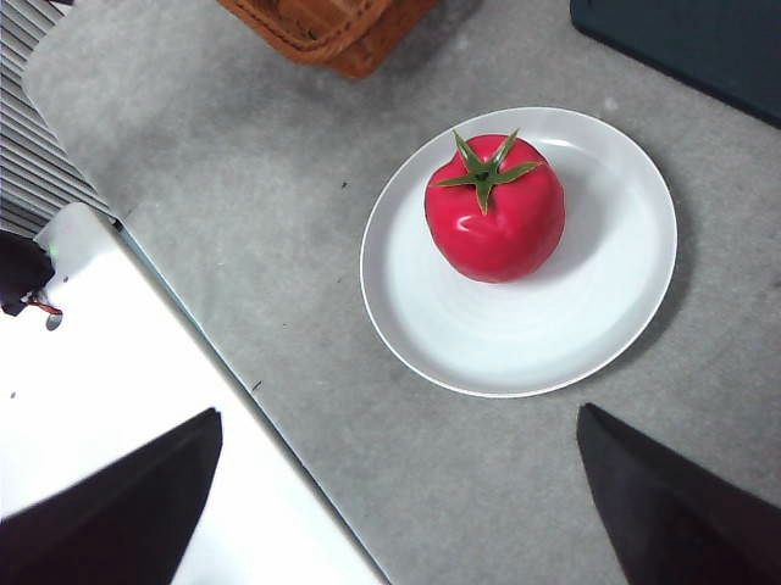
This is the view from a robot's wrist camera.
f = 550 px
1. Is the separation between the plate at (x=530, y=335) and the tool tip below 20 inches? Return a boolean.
true
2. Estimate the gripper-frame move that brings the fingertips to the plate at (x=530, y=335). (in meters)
The hand-frame displacement from the fingertips to the plate at (x=530, y=335) is 0.075 meters to the right, 0.068 meters down and 0.184 meters forward.
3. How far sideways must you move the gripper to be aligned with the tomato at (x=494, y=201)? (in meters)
For the tomato at (x=494, y=201): 0.048 meters to the right.
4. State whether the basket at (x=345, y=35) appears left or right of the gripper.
Left, judging by the image.
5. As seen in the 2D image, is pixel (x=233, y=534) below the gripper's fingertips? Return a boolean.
True.
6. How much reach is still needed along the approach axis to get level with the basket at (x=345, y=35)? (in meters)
Still 0.306 meters.
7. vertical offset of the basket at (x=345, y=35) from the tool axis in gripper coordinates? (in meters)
In the gripper's frame, the vertical correction needed to align with the basket at (x=345, y=35) is 0.098 meters up.
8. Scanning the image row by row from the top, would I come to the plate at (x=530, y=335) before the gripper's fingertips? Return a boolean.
True.
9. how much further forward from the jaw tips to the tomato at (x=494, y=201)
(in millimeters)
178 millimeters or so.
